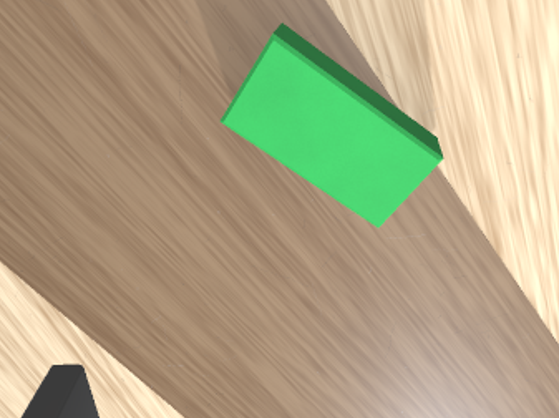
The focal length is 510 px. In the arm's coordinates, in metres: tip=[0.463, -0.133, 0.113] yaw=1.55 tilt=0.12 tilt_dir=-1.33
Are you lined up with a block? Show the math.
Block: at (330, 128)
Spot straight below the gripper: (364, 149)
Error right in the picture: about -0.013 m
Error up in the picture: about 0.009 m
Picture right, in the arm's axes = (cos(yaw), sin(yaw)) = (cos(1.55), sin(1.55)) = (0.021, 1.000)
Picture up, in the arm's axes = (-sin(yaw), cos(yaw)) = (-1.000, 0.021)
Move = error right * picture right + error up * picture up = -0.013 * (0.021, 1.000) + 0.009 * (-1.000, 0.021) = (-0.009, -0.013) m
Target = tip + move = (0.463, -0.133) + (-0.009, -0.013) = (0.454, -0.146) m
Distance to move = sqrt((-0.009)^2 + (-0.013)^2) = 0.016 m
Lined up (within 0.02 m)? 0.016 < 0.02, so yes
